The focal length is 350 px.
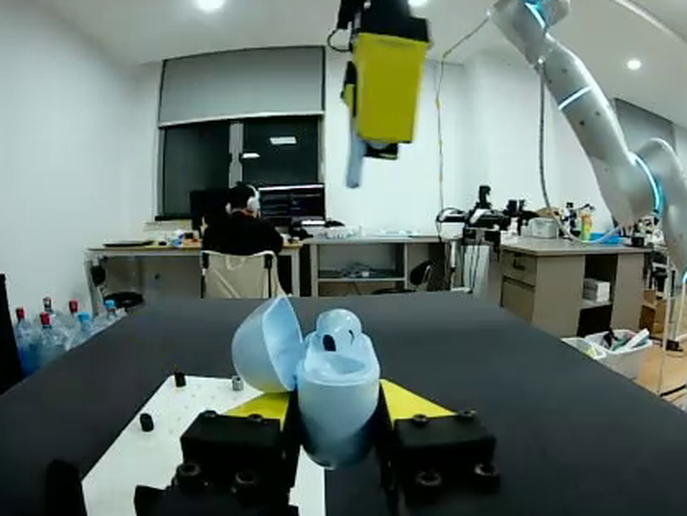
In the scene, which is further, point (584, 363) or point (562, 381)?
point (584, 363)

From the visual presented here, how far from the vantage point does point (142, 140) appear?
8.976ft

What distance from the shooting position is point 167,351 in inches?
15.29

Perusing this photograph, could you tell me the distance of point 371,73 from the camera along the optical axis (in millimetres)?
108

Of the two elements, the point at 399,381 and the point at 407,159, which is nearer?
the point at 399,381

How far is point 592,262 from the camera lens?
1801 mm

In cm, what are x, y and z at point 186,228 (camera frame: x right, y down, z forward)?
(-139.1, -26.1, 286.3)

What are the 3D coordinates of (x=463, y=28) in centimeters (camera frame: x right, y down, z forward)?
(99.4, -186.1, 225.9)

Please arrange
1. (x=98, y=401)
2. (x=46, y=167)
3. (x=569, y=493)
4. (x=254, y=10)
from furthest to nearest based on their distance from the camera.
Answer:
(x=254, y=10), (x=46, y=167), (x=98, y=401), (x=569, y=493)

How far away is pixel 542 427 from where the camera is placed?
22.5 cm

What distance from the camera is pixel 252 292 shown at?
1.792 m

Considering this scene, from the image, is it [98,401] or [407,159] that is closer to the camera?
[98,401]

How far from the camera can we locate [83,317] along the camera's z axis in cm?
129.9

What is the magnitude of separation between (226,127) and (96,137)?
1.214 meters

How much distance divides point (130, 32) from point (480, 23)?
2787mm

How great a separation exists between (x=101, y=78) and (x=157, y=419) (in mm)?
3055

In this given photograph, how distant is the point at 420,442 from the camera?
0.240 ft

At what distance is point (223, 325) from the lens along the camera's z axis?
0.508m

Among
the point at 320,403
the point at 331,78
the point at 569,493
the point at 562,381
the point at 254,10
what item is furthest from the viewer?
the point at 331,78

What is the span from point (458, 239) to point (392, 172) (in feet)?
3.029

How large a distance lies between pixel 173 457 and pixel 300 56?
127.80 inches

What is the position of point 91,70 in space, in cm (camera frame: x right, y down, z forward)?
(-199.6, -148.9, 190.8)

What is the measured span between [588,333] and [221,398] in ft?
7.114
